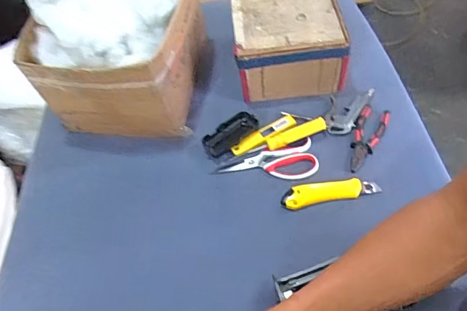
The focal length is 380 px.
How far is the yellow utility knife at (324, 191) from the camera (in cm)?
64.9
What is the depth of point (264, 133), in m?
0.721
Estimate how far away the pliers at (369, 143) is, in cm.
71.5
